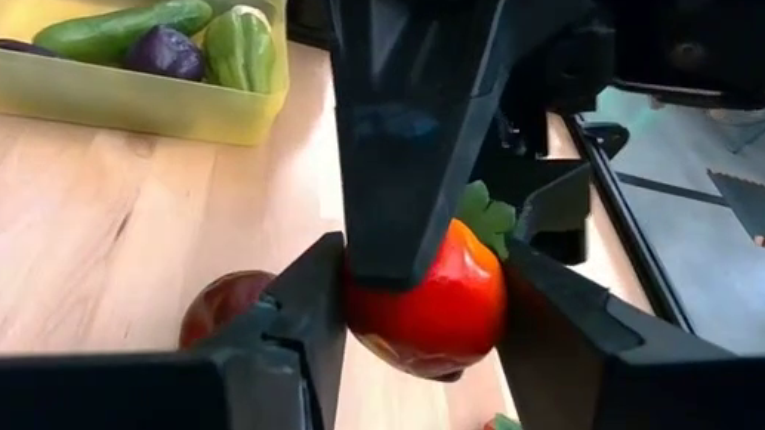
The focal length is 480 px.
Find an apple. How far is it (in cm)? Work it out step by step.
Position in the image: (228, 296)
Endpoints: (180, 331), (262, 272)
Apparent size = √((262 − 180)² + (331 − 272)²) = 101 px
Physical size ≈ 5.6 cm
Depth = focal length × physical size / apparent size = 480 × 5.6 / 101 = 26.6 cm
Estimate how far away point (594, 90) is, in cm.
14.9
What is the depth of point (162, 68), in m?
0.395
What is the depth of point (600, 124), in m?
0.661
